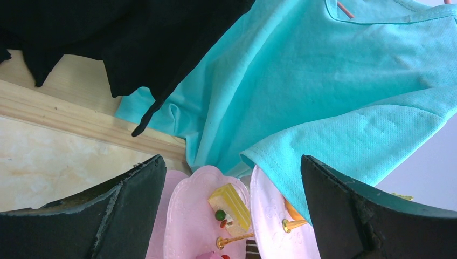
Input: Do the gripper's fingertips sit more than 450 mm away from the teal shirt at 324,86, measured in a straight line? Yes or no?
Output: no
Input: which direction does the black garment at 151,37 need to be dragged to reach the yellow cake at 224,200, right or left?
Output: right
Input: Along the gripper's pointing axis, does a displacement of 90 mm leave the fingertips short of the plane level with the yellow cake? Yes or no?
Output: no
